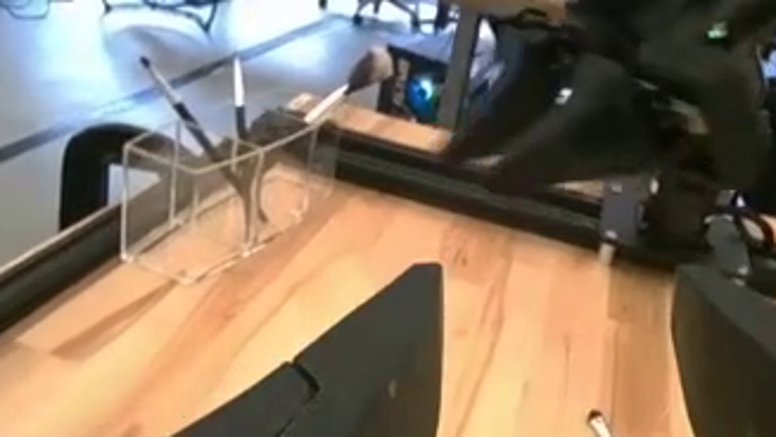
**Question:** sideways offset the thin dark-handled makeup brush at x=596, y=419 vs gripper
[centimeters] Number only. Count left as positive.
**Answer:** -4.7

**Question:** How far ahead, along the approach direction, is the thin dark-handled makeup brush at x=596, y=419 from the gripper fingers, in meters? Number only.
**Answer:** 0.265

